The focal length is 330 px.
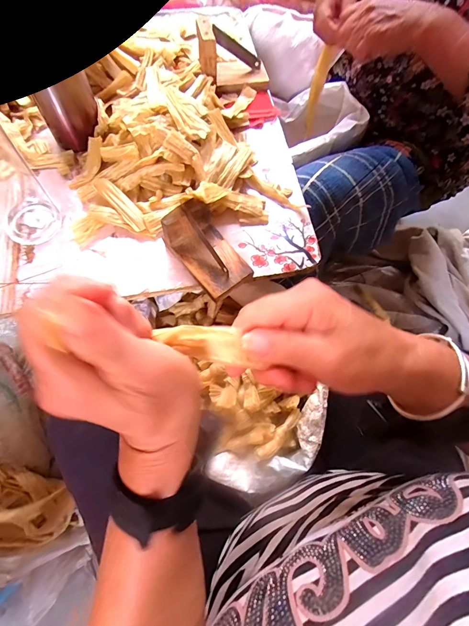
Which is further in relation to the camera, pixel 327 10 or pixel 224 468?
pixel 327 10

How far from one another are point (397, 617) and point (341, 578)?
0.033 metres

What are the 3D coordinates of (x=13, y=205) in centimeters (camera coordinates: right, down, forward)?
(-28.9, -14.0, 42.5)

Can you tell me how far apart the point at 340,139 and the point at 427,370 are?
0.508m

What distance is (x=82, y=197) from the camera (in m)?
0.438

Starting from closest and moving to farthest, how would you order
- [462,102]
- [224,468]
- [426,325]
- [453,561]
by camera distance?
[453,561], [224,468], [462,102], [426,325]

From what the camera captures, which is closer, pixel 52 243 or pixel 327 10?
pixel 52 243

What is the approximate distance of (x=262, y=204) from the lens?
0.440 meters

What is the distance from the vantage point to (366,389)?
19.6 cm

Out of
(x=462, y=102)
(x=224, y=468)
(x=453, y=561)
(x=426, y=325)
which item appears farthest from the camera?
(x=426, y=325)

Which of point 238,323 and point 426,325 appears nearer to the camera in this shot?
point 238,323

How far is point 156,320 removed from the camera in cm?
51.7

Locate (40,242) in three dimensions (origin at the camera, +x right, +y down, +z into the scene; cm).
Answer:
(-24.8, -9.1, 41.7)

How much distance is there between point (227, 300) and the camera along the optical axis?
0.500 m

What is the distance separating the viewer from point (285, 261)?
1.381ft

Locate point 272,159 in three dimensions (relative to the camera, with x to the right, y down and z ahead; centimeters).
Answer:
(5.7, -22.8, 48.5)

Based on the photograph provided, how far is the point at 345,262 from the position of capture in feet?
2.979

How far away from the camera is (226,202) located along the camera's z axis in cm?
42.9

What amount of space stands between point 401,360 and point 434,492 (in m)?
0.092

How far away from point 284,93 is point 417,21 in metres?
0.326

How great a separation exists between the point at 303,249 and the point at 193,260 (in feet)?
0.483

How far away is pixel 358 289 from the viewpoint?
633 mm

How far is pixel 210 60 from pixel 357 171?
0.911ft
